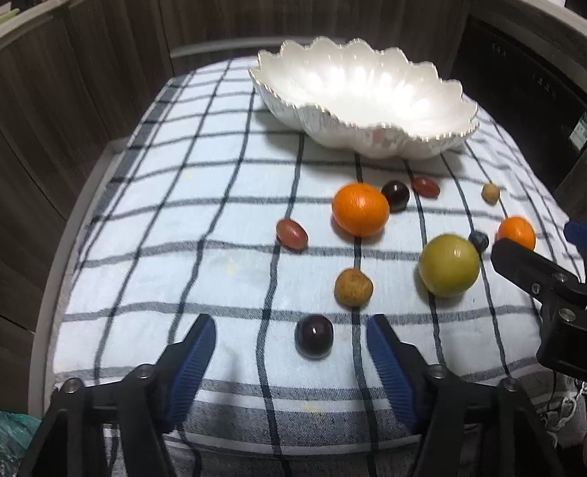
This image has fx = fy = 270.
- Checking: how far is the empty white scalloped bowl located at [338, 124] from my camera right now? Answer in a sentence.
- Its depth is about 21.2 cm.
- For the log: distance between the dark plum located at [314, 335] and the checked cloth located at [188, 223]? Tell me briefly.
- Best guess: 14.2 cm.
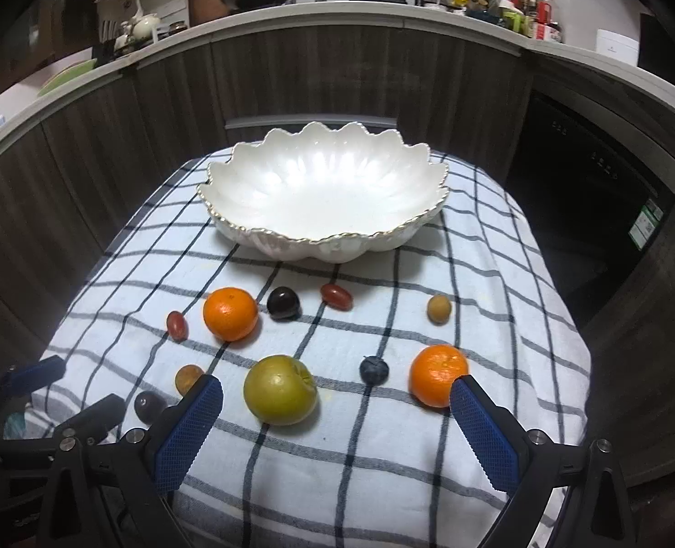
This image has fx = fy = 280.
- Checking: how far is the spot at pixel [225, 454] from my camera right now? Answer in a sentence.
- Its depth is about 15.2 cm.
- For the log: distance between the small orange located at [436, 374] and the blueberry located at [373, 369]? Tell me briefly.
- Best guess: 4.6 cm.
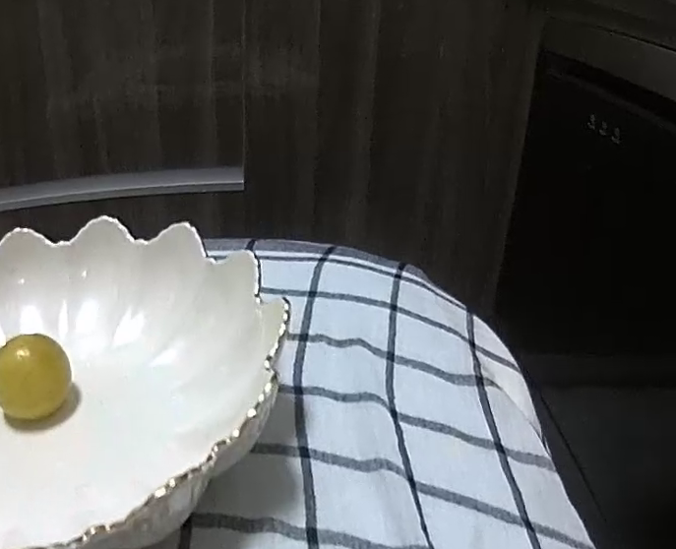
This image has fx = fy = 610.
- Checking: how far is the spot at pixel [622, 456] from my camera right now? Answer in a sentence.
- Its depth is about 60.2 cm.
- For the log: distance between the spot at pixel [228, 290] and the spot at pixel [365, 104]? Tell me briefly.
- Best guess: 56.7 cm.
